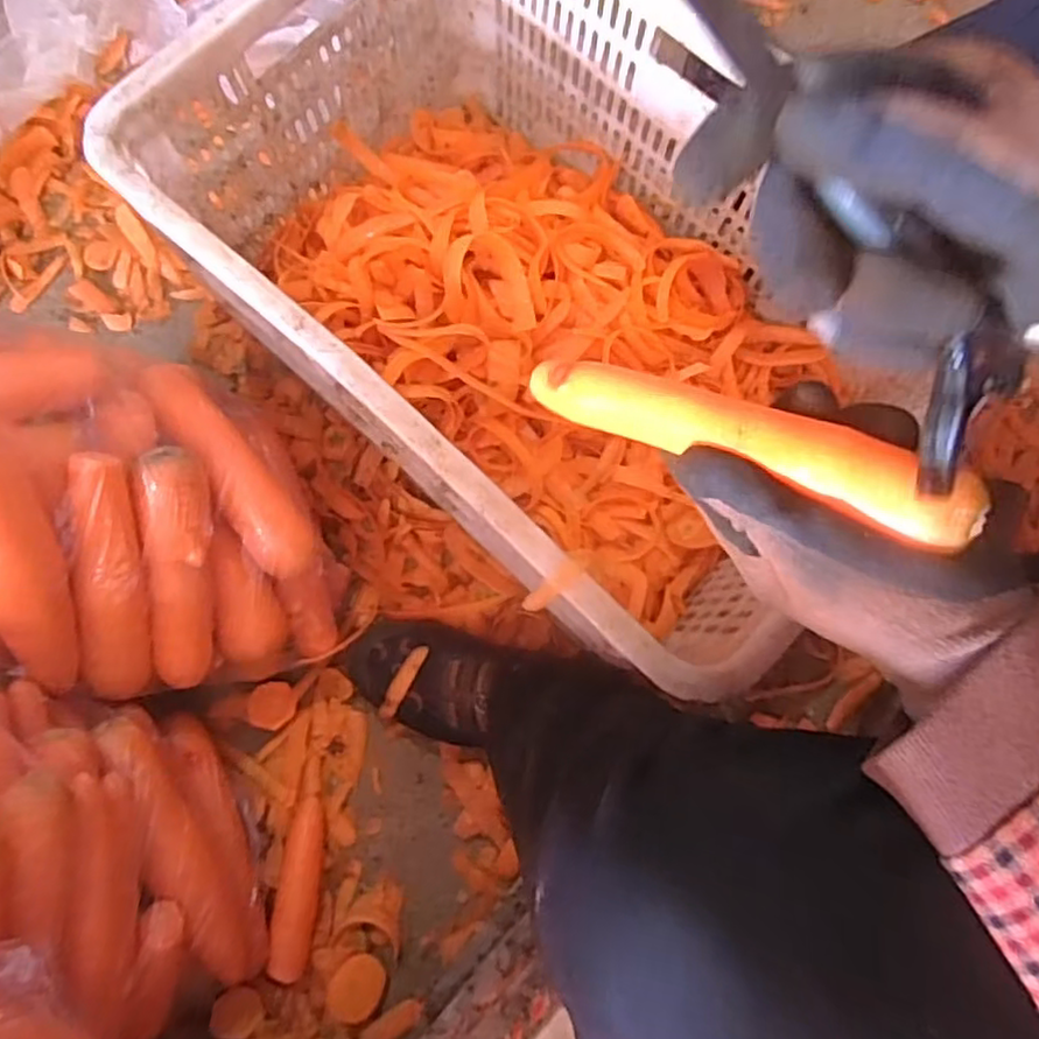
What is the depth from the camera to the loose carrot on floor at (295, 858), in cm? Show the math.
Edges: (319, 758), (279, 983)
Physical span parallel to the image plane ≈ 18.2 cm
Span in pixels = √((319 − 279)² + (983 − 758)²) = 229 px
Focal length ≈ 750 px
Distance from the camera = focal length × physical span ÷ span in pixels = 750 × 18.2 ÷ 229 = 59.6 cm
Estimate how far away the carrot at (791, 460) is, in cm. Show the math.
Edges: (537, 366), (985, 526)
Physical span parallel to the image plane ≈ 19.8 cm
Span in pixels = √((985 − 537)² + (526 − 366)²) = 476 px
Distance from the camera = focal length × physical span ÷ span in pixels = 750 × 19.8 ÷ 476 = 31.2 cm
